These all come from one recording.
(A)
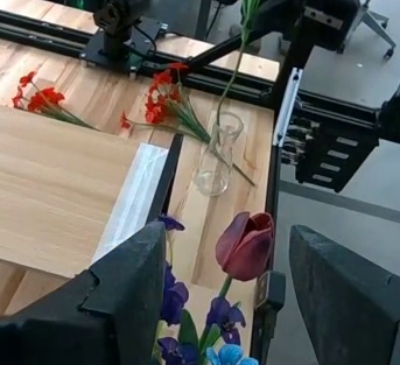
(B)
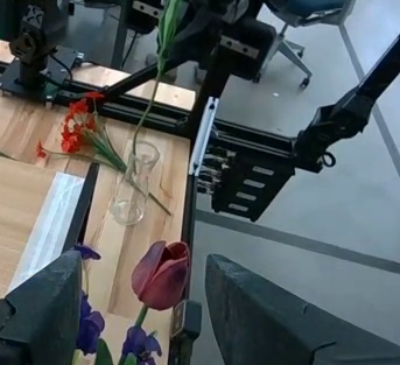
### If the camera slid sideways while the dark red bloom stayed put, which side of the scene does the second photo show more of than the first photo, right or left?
Right.

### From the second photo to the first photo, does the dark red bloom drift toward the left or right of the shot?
Right.

